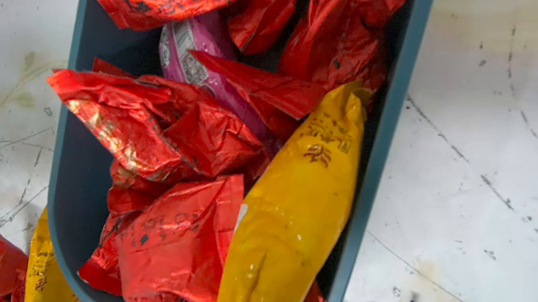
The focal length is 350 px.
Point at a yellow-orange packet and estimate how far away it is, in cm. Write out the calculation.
Pixel: (283, 233)
Opposite edges: (244, 213), (329, 255)
Apparent size = √((329 − 244)² + (255 − 213)²) = 95 px
Actual size ≈ 3.2 cm
Depth = focal length × actual size ÷ apparent size = 350 × 3.2 ÷ 95 = 11.8 cm
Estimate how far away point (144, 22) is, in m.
0.174
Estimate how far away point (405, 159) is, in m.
0.190
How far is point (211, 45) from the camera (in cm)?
17.3
